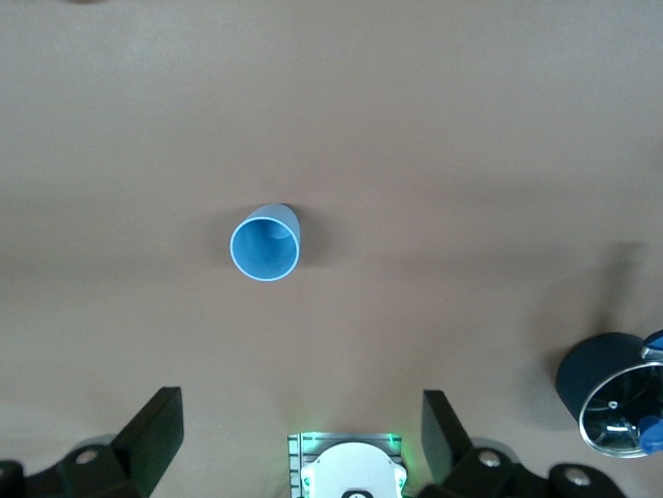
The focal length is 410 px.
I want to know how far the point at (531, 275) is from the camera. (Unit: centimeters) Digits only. 58.3
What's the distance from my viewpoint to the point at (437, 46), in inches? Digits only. 18.8
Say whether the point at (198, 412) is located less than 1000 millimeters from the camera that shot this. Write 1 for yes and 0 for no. 1
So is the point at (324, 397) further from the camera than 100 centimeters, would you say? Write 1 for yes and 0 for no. 0
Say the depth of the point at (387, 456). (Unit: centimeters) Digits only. 70.1
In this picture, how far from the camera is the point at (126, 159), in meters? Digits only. 0.529
